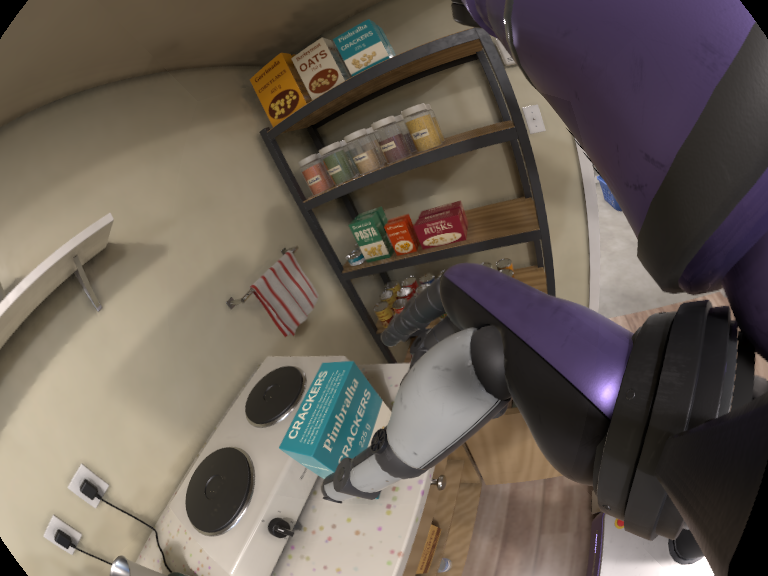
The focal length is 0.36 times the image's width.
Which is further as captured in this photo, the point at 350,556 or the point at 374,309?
the point at 374,309

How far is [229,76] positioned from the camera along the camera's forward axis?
74.6 cm

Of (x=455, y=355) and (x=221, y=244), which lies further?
(x=221, y=244)

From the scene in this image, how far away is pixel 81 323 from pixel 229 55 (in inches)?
39.94

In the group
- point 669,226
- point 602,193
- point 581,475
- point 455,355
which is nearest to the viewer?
point 669,226

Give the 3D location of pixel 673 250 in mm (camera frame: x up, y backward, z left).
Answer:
(9, -40, -71)

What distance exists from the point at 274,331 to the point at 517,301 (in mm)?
869

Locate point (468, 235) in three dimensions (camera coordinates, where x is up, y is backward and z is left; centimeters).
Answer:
(19.1, -96.1, -30.8)

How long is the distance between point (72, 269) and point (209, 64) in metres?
0.860

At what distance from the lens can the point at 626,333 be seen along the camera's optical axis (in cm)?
7.5

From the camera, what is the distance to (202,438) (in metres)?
0.550

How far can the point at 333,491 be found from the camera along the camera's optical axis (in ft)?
0.578

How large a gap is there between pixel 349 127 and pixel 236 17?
2.358 feet

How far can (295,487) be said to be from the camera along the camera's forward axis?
339 millimetres

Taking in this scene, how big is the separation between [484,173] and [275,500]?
1260mm

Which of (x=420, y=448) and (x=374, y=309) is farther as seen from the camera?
(x=374, y=309)

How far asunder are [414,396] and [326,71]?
3.220ft

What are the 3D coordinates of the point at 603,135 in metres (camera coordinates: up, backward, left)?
(0.046, -0.055, -0.066)

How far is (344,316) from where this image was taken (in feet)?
3.996

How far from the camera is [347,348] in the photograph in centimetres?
119.6

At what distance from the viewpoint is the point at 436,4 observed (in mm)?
663

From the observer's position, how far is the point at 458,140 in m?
0.733

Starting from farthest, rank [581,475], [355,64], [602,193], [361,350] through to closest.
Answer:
[602,193] → [361,350] → [355,64] → [581,475]
